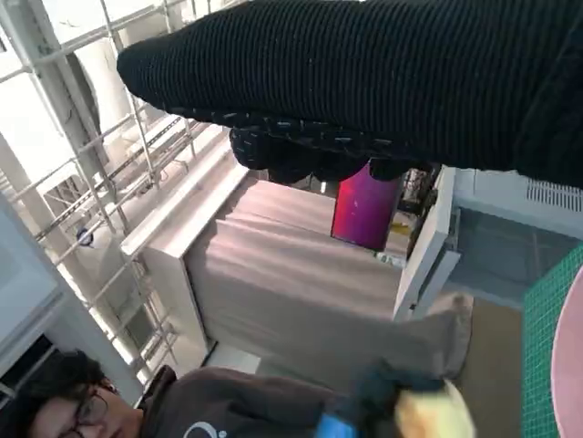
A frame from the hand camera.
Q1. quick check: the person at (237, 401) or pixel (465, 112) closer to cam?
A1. pixel (465, 112)

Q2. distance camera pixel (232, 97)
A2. approx. 7.5 centimetres

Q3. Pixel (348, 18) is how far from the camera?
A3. approx. 6.5 centimetres

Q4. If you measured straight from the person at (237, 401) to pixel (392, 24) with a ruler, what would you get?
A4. approx. 70.7 centimetres

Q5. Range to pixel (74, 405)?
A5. approx. 60.5 centimetres

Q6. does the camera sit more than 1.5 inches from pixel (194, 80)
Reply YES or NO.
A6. YES

